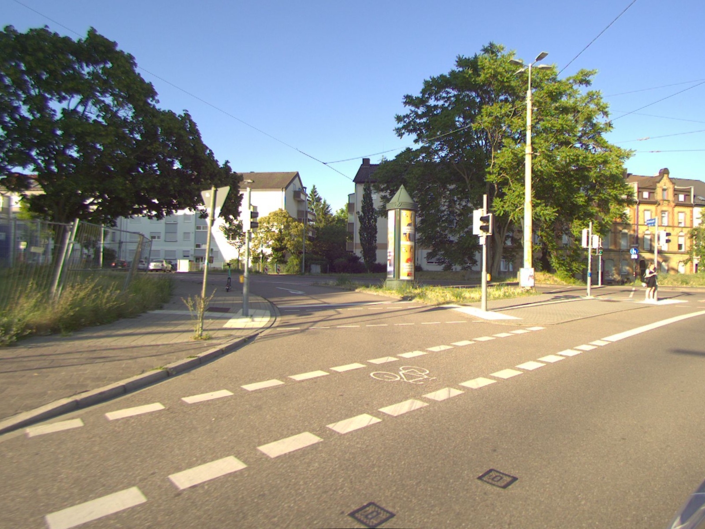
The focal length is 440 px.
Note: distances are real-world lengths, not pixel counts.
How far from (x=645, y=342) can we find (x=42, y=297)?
449 inches

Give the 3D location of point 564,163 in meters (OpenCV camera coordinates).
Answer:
(16.26, -7.42, 32.84)

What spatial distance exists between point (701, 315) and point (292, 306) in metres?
12.5

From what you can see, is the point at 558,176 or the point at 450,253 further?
the point at 450,253

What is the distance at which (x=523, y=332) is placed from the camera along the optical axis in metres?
9.02

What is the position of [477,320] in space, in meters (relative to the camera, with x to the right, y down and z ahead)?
(3.14, 1.35, 10.83)

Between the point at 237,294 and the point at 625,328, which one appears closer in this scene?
the point at 625,328

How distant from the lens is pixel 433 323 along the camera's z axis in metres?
10.4

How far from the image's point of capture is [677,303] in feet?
52.0

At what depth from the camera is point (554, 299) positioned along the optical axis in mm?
16627

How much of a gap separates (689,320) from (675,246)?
61.0 m

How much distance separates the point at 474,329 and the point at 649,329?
3979 millimetres

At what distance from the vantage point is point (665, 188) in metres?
59.8

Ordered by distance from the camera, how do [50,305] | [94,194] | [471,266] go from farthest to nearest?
[471,266] → [94,194] → [50,305]

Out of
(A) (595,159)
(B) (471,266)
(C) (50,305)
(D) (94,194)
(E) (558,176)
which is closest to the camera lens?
(C) (50,305)

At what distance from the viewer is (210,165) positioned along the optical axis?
69.4 feet

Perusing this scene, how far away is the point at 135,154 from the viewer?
865 inches

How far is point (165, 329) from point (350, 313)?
216 inches

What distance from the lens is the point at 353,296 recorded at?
61.1 ft

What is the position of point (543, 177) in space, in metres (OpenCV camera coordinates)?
(15.66, -6.82, 35.19)

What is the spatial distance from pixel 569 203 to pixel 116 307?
3957cm

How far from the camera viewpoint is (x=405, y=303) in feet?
52.1
